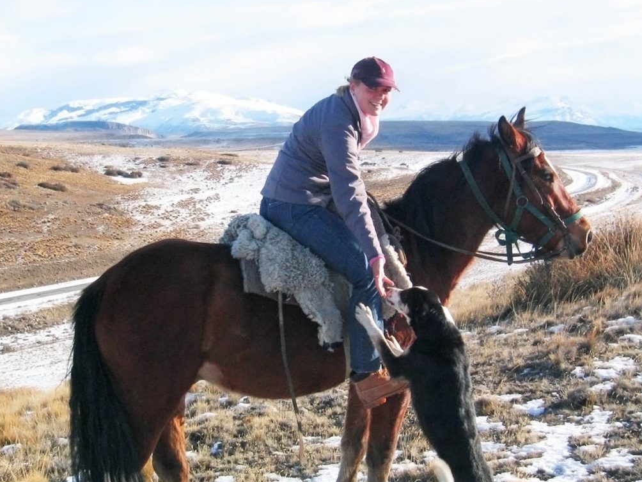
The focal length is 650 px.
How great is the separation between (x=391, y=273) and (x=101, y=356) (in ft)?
6.72

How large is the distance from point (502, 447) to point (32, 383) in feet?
26.6

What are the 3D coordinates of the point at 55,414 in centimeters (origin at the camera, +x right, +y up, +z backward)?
(-298, -195, -728)

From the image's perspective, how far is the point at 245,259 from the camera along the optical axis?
14.3ft

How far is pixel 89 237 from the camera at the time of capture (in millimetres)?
23392

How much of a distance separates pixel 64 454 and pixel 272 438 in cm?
189

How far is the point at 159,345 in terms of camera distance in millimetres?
4125

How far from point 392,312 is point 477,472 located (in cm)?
119

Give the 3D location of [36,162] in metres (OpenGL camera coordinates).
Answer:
(-16.64, 4.61, -37.95)

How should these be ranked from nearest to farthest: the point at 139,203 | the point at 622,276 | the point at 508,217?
the point at 508,217 < the point at 622,276 < the point at 139,203

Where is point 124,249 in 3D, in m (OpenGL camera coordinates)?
(-6.66, -0.28, -21.95)

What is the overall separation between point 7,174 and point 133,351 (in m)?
31.0

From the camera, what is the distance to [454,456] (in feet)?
13.6

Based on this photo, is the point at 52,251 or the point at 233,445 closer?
the point at 233,445

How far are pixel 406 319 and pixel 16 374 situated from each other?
8.99 m

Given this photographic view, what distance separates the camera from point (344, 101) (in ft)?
14.0

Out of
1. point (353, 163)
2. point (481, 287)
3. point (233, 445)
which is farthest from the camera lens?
point (481, 287)

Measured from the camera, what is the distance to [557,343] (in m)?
7.75

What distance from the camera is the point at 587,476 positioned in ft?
15.8

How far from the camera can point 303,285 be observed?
433cm

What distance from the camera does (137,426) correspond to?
4203mm

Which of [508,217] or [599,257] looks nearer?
[508,217]

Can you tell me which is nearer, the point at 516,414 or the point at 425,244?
the point at 425,244
